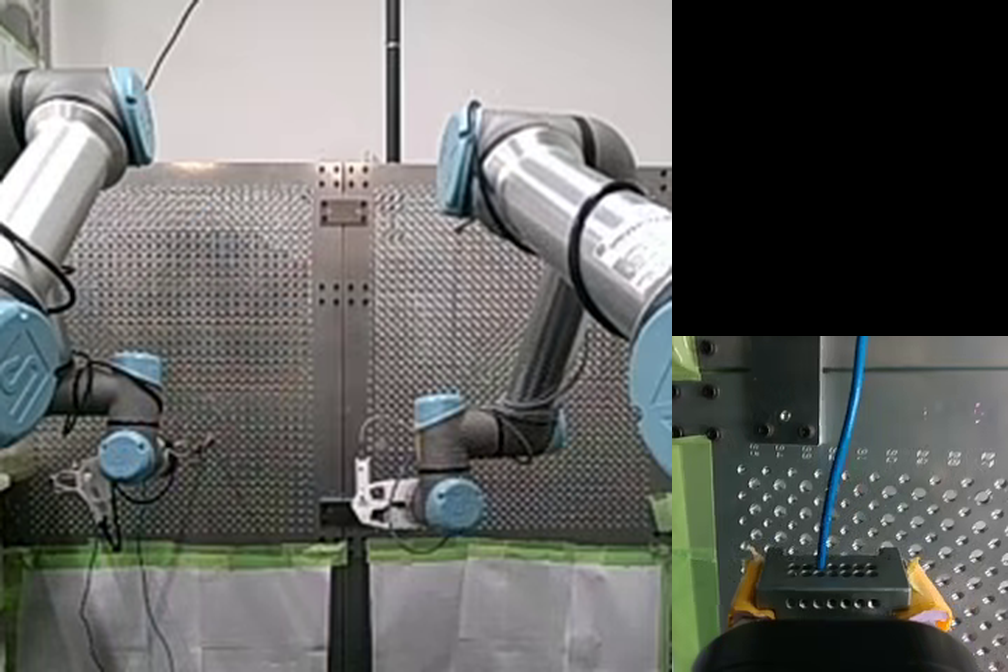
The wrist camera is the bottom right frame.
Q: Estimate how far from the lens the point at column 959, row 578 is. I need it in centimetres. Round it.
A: 29 cm
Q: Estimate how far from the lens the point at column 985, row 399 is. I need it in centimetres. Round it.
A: 27 cm
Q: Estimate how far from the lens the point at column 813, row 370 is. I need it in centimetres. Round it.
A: 28 cm
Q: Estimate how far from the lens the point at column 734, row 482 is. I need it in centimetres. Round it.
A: 31 cm
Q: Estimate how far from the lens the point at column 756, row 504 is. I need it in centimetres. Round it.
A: 32 cm
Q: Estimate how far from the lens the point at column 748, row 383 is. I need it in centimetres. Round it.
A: 30 cm
